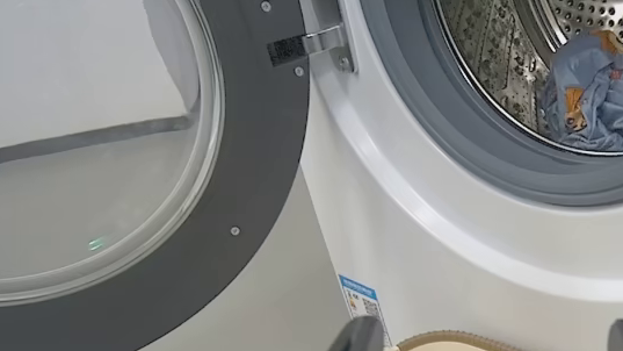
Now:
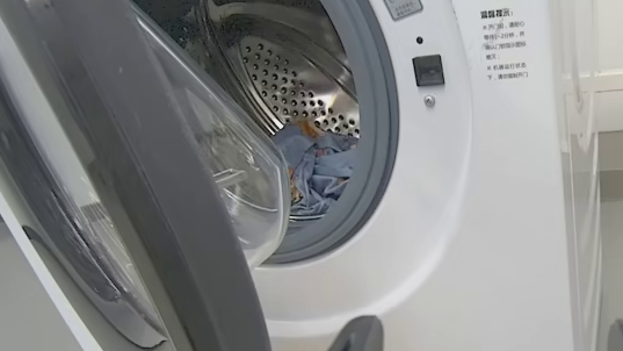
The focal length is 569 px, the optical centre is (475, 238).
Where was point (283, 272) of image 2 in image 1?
[543, 213]
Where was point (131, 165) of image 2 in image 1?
moved
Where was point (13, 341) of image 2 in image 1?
hidden
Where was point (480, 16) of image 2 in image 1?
out of view
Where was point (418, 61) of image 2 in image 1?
out of view
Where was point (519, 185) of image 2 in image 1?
out of view
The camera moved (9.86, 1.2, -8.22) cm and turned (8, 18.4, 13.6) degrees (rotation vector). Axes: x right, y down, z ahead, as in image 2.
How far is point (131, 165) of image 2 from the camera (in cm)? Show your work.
Match in image 1: it moved, so can't triangulate
Estimated depth: about 20.1 cm
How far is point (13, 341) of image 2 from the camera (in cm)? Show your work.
Match in image 1: hidden, so can't triangulate
Estimated depth: about 104.1 cm
